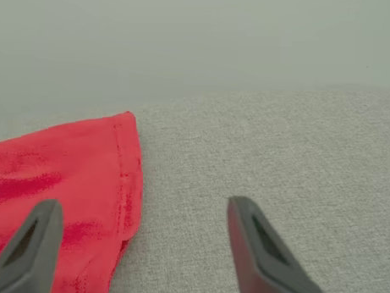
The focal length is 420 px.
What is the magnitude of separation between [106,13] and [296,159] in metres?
0.42

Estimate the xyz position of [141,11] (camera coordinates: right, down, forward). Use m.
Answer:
(-0.083, -0.204, 0.643)

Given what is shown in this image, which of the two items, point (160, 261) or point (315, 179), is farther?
point (315, 179)

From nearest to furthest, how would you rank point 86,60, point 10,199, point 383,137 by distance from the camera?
point 10,199
point 383,137
point 86,60

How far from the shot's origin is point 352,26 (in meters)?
0.74

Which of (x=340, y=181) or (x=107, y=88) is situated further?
(x=107, y=88)

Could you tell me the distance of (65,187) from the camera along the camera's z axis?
0.874 ft

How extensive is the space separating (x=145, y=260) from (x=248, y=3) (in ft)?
1.76

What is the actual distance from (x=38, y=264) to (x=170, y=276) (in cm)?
15.6

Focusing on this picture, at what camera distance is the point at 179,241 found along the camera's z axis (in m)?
0.25

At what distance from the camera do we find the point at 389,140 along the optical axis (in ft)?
1.21

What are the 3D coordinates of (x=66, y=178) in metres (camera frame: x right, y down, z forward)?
(-0.088, 0.022, 0.277)

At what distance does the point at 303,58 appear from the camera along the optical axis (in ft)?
2.47

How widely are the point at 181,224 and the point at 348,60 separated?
61.0 centimetres

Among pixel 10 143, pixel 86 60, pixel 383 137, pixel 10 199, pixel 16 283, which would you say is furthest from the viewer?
pixel 86 60

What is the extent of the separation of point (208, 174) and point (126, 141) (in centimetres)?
6.6

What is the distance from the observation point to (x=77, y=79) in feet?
2.22

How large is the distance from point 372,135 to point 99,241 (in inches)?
9.91

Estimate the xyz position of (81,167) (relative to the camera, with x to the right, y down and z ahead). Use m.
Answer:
(-0.080, 0.015, 0.288)

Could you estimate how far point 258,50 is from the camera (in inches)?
28.56

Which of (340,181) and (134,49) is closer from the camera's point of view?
(340,181)

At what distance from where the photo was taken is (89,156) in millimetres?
296

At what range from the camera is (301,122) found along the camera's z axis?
38.8 cm
